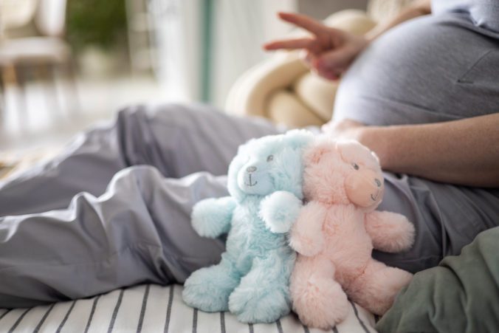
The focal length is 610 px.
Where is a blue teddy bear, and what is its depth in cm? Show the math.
Position in the image: (252, 232)
Edges: (231, 311), (277, 136)
Apparent size = √((277 - 231)² + (311 - 136)²) = 181 px
Real size ≈ 23.2 cm
Depth = focal length · real size / apparent size = 610 · 23.2 / 181 = 78.2 cm
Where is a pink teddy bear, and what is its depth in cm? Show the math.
Position in the image: (345, 236)
Edges: (339, 322), (345, 142)
Apparent size = √((345 - 339)² + (322 - 142)²) = 180 px
Real size ≈ 22.8 cm
Depth = focal length · real size / apparent size = 610 · 22.8 / 180 = 77.3 cm
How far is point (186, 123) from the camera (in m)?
1.08
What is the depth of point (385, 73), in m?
1.00
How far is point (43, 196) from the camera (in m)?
0.96
